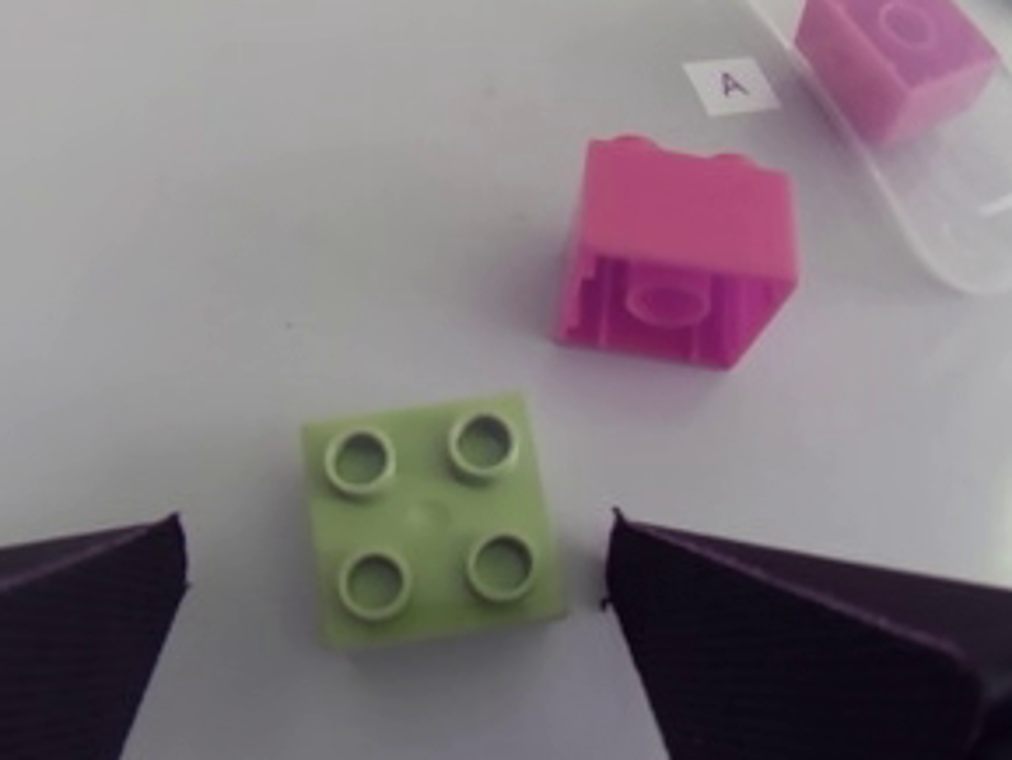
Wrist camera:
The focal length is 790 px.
1. Sweeping the green brick near (439,513) away from the pink brick near (681,285) means moving it which way in the image, right or left?
(1) right (2) left
2
2. From the camera's view, to catch the green brick near (439,513) before it topples sideways into the pink brick near (681,285), put the support on its left or right side?
(1) left (2) right
2
